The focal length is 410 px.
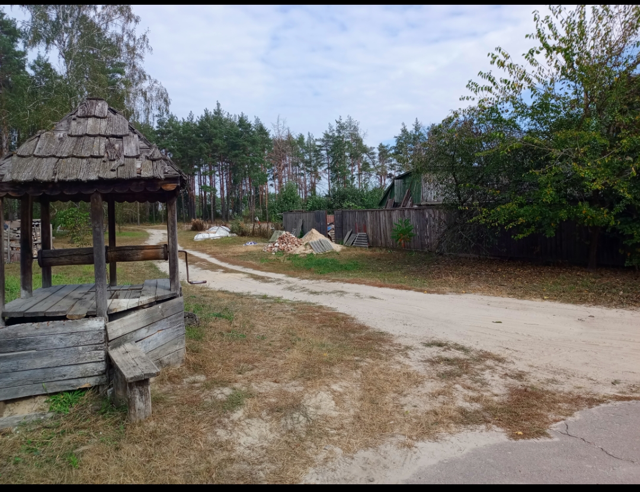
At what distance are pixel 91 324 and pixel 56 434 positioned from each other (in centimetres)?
109

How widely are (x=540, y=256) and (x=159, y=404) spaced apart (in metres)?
12.6

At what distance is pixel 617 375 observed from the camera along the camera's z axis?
487cm

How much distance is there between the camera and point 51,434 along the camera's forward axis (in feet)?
12.0

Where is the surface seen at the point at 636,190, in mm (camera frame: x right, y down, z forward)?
(7096, -1237, 9156)

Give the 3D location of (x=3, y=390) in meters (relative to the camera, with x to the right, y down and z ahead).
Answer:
(-3.05, 1.39, 3.93)

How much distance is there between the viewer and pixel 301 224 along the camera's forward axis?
1038 inches

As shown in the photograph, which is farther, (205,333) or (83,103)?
(205,333)

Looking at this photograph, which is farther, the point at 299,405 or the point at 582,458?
the point at 299,405

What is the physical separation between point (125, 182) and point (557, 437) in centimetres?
501

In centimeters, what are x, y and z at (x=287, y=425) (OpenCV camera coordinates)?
(-31, 169, 384)

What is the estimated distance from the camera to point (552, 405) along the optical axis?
13.6 ft

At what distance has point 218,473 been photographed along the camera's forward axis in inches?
122

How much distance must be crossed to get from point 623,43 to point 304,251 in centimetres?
1315

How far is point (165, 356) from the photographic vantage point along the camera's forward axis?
5.13 m

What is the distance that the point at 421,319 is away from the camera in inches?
303

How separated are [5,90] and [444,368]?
30380mm

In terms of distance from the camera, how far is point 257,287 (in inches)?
457

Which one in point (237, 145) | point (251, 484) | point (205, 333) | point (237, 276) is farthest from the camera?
point (237, 145)

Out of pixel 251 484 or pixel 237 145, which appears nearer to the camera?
pixel 251 484

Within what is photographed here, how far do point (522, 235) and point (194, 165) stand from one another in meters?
44.1

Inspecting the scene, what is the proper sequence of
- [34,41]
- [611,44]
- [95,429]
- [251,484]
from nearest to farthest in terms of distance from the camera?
[251,484], [95,429], [611,44], [34,41]

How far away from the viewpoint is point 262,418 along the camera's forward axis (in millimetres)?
3957
